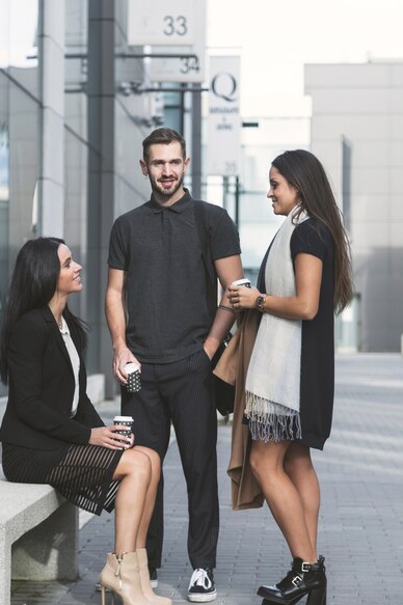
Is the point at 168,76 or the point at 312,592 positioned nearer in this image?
the point at 312,592

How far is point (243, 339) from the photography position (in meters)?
7.94

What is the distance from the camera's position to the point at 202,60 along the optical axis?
104ft

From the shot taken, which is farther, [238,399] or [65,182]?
[65,182]

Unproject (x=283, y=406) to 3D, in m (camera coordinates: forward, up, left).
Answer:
(7.57, -0.45, -0.35)

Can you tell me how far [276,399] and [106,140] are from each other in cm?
1993

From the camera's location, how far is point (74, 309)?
24.5 m

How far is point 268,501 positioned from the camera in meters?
7.78

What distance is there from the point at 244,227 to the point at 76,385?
67.8 metres

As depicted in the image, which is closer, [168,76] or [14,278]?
[14,278]

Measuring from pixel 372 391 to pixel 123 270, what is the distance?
24385 millimetres

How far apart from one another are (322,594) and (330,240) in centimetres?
159

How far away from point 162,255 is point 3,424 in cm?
113

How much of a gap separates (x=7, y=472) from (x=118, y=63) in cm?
2070

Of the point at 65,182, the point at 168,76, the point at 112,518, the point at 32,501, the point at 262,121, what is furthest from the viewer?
the point at 262,121

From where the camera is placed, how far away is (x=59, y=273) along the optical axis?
774 cm

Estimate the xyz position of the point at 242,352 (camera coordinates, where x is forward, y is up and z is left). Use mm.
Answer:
(7923, -226, -186)

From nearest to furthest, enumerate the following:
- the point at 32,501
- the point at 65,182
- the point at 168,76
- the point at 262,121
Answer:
the point at 32,501, the point at 65,182, the point at 168,76, the point at 262,121

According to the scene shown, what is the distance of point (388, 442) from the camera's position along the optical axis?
61.4ft

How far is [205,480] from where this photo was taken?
8.18m

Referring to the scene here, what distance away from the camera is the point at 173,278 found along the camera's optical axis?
26.5 feet

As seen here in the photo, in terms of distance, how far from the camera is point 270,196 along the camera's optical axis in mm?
7821

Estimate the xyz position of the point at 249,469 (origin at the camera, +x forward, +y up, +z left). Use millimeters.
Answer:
(7978, -764, -221)
